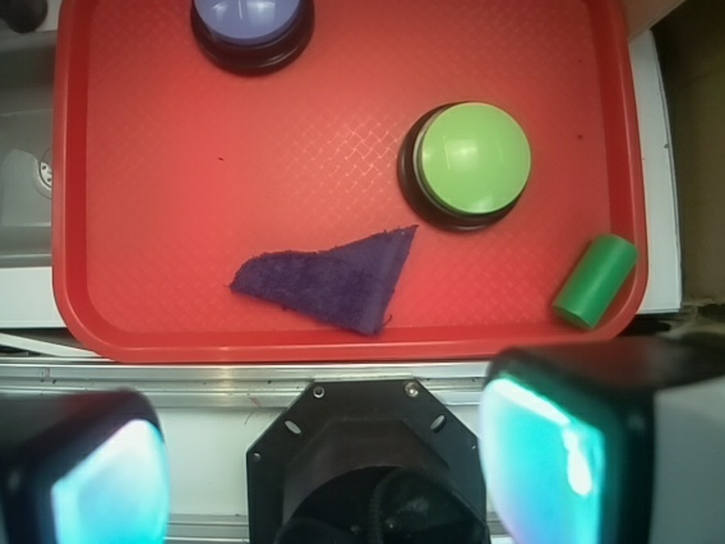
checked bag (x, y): not in view
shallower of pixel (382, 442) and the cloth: pixel (382, 442)
